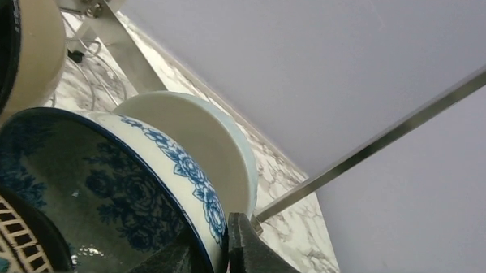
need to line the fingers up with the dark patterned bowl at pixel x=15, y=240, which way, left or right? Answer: left
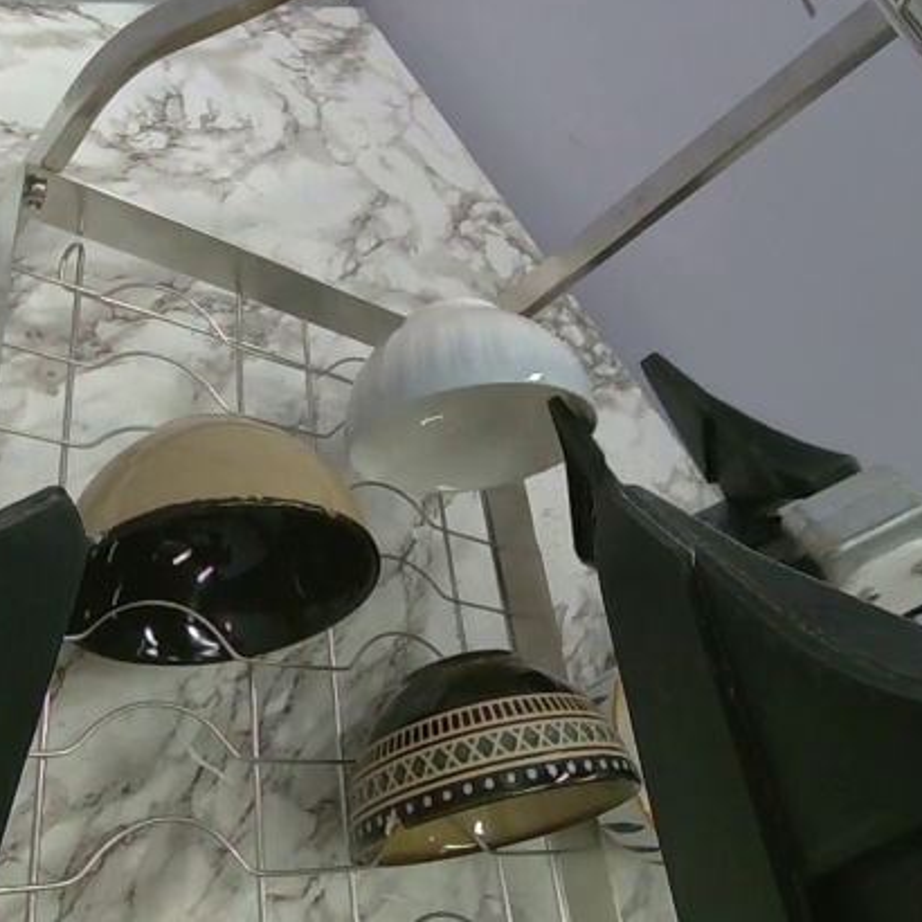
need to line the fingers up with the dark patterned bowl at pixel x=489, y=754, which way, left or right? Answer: right
